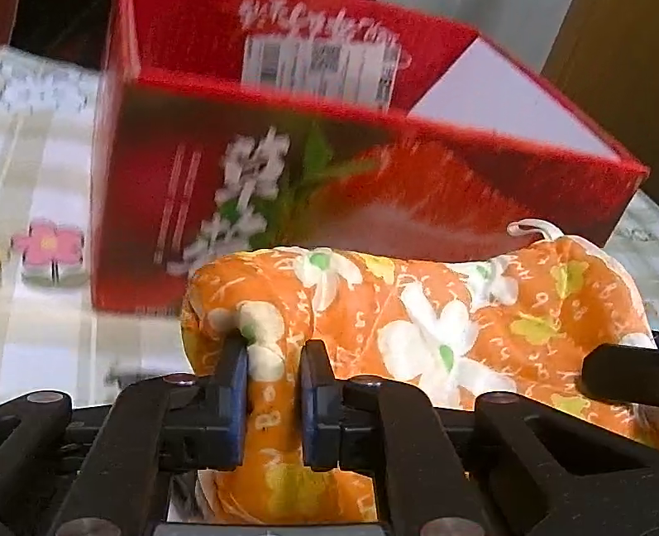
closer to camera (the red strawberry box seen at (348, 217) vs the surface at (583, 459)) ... surface at (583, 459)
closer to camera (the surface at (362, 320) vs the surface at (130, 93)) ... surface at (362, 320)
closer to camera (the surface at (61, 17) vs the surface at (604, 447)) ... surface at (604, 447)
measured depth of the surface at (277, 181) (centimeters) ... 26.6
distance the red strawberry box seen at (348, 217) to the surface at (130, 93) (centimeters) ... 11.8
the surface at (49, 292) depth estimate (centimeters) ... 28.8
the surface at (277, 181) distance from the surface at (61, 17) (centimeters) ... 96.6
